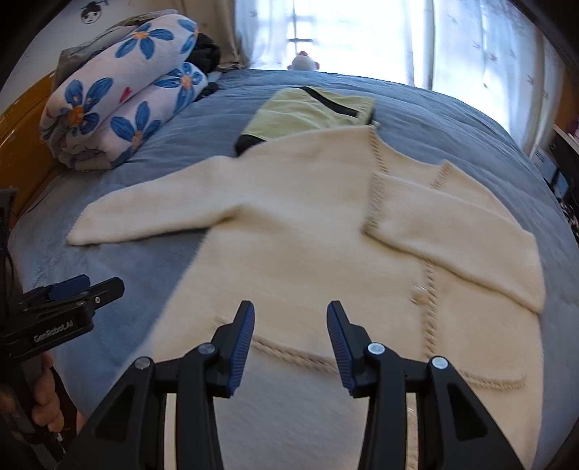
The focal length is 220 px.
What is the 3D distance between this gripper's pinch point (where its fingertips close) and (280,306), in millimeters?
97

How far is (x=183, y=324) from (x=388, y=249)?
258mm

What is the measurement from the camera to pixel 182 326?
0.210 metres

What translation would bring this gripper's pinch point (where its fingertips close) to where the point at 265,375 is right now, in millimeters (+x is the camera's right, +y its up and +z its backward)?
(-24, -79, -50)

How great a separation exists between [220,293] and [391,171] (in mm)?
348

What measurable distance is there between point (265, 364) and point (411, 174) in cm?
39.1

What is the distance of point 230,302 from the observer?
0.228m

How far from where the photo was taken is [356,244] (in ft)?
0.873

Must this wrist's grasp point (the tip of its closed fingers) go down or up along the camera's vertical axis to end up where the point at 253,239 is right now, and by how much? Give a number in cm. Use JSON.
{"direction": "up", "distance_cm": 4.9}

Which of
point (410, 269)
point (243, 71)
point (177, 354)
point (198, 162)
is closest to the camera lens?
point (177, 354)

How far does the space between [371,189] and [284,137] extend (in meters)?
0.200

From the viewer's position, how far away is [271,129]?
0.418 m

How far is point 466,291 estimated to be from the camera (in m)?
0.218

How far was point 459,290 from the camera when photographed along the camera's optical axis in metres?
0.220

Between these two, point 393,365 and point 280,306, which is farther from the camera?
point 280,306

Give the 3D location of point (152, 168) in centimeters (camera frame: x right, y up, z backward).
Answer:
(-33.5, 19.8, -43.9)

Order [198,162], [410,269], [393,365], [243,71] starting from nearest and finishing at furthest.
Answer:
[393,365] < [410,269] < [198,162] < [243,71]

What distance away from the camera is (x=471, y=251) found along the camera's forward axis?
24.9 centimetres

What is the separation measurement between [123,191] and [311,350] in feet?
1.571

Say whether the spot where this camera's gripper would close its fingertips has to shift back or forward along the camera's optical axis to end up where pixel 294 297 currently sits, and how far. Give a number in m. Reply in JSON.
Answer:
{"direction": "forward", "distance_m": 0.100}

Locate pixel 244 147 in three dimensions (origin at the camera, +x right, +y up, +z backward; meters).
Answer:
(-0.092, 0.204, -0.405)

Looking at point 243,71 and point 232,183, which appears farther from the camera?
point 243,71

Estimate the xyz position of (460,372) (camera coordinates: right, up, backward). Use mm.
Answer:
(183, -133, -158)

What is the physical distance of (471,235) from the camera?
265 millimetres

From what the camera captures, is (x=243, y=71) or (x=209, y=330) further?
(x=243, y=71)

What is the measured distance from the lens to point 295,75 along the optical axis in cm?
81.9

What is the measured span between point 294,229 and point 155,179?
0.353 metres
